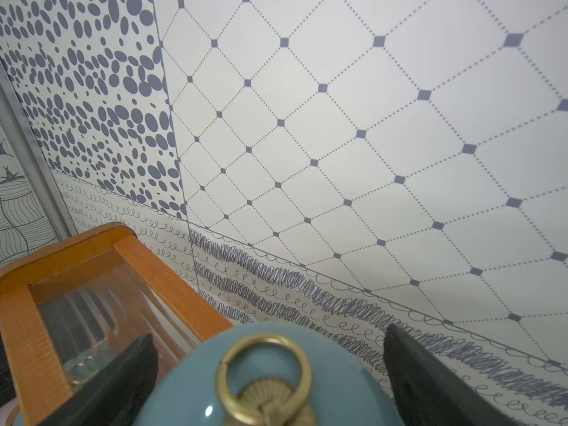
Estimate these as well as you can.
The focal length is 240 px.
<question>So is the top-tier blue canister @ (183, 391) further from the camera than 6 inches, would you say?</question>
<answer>Nope.</answer>
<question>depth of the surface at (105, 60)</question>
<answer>266 millimetres or so.</answer>
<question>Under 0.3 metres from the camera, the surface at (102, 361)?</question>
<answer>Yep.</answer>
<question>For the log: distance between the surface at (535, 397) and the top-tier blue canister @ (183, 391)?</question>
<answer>approx 295 millimetres</answer>
